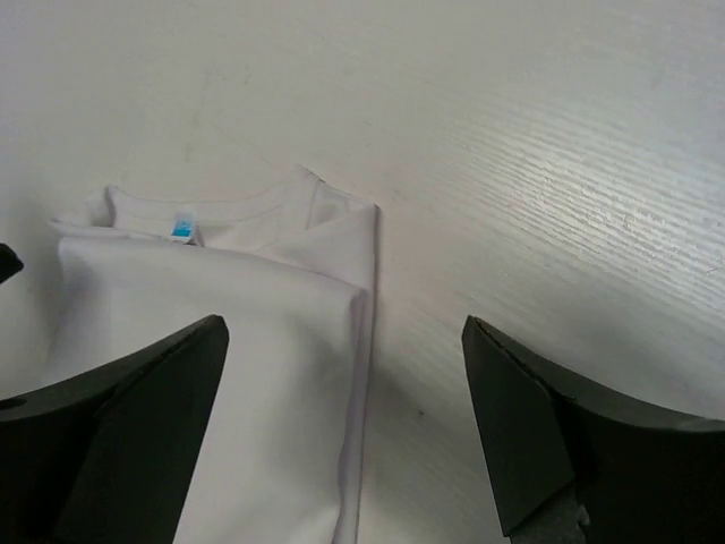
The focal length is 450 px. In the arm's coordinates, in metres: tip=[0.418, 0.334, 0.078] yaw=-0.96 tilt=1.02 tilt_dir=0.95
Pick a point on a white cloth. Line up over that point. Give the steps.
White cloth: at (131, 291)
Spot straight below the gripper: (413, 321)
Offset right in the image ≈ -0.204 m
Offset up in the image ≈ 0.015 m
Image right, in the arm's axes = (cos(yaw), sin(yaw)) = (cos(-0.96), sin(-0.96)) = (0.574, -0.819)
Image up, in the arm's axes = (-sin(yaw), cos(yaw)) = (0.819, 0.574)
Move = offset right × image right + offset up × image up = -0.204 × (0.574, -0.819) + 0.015 × (0.819, 0.574) = (-0.105, 0.176) m
New position = tip + move = (0.418, 0.334) + (-0.105, 0.176) = (0.313, 0.510) m
Length of the move = √((-0.105)² + 0.176²) = 0.205 m
Lined up already (within 0.02 m)? 0.205 ≥ 0.02, so no
